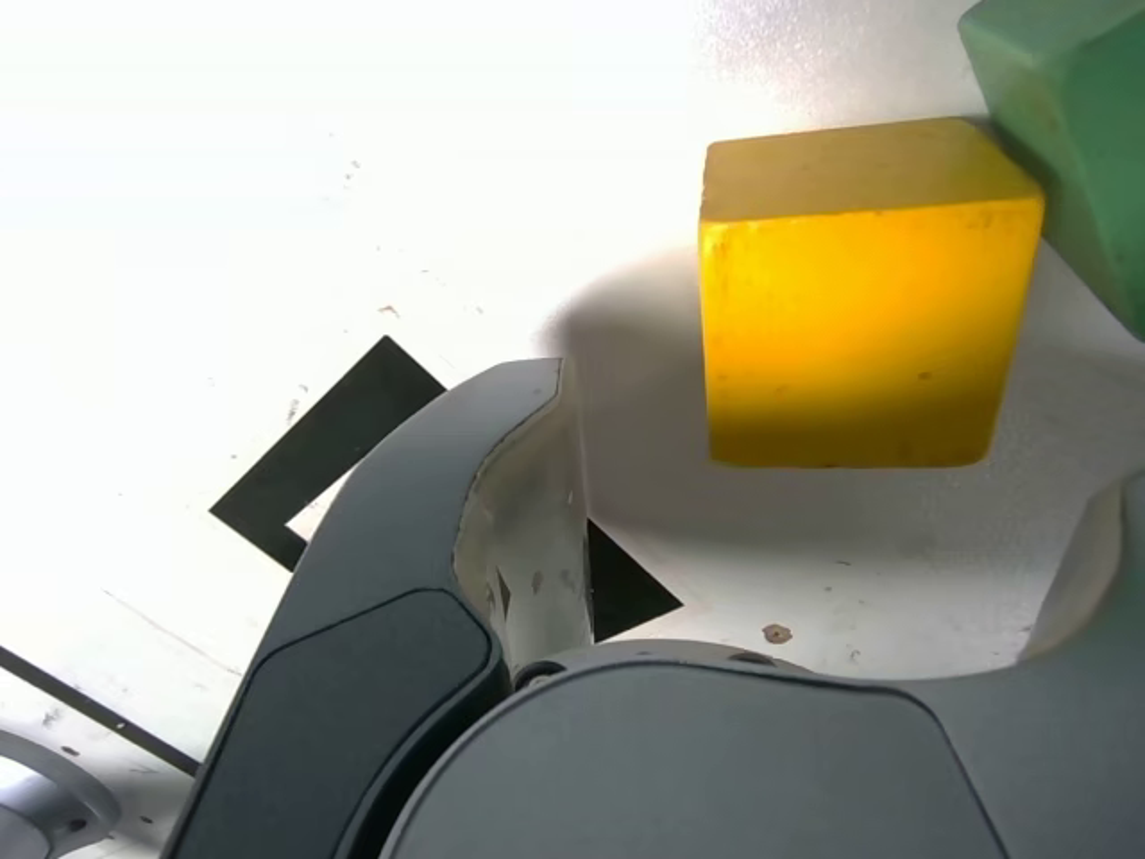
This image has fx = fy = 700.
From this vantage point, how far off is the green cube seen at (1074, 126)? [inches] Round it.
3
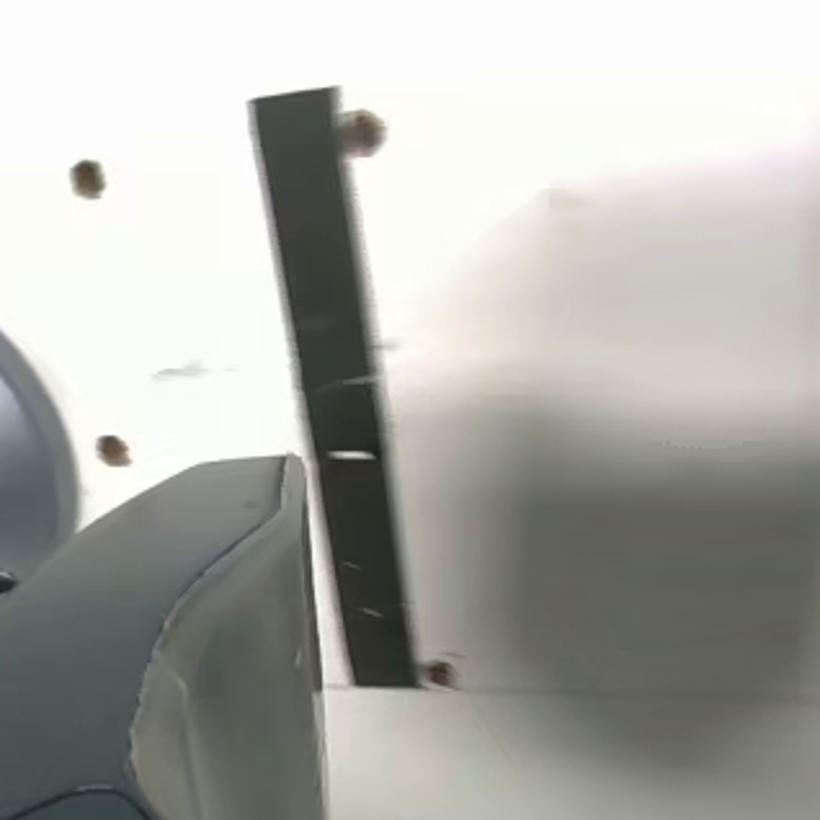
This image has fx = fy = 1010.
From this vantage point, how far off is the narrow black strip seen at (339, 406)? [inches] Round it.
9
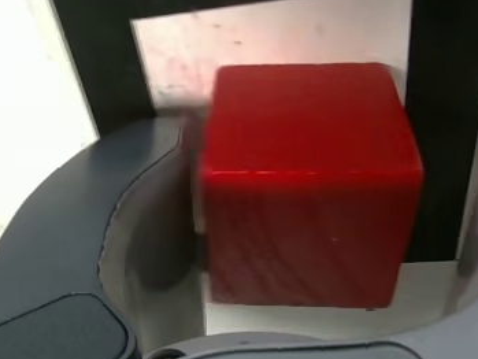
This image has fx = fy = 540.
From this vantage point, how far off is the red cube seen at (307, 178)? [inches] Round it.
4
